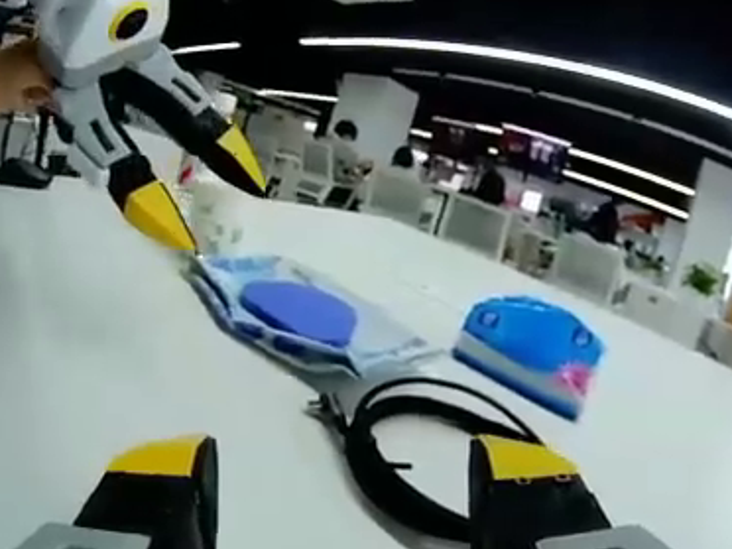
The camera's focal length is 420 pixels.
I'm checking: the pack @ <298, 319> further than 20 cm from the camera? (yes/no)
yes
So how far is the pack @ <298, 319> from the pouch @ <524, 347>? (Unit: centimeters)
~19.5 cm
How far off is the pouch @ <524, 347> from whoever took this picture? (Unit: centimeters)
Roughly 34.7 cm from the viewpoint.
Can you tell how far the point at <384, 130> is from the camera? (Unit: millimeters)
I'd estimate 4807 mm.
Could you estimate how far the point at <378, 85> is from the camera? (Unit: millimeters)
Close to 4691 mm.
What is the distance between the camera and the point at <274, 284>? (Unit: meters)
I'd estimate 0.369 m.
